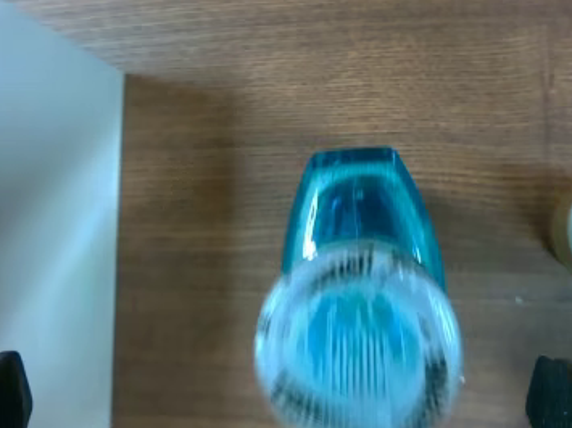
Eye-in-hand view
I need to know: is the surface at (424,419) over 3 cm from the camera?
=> yes
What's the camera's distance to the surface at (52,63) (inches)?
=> Roughly 8 in from the viewpoint.
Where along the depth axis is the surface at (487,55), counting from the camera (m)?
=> The depth is 0.24 m.
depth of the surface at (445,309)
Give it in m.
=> 0.08 m, roughly.
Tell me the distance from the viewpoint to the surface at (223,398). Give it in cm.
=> The surface at (223,398) sits about 26 cm away.
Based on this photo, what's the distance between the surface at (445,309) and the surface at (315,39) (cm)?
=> approx 21 cm
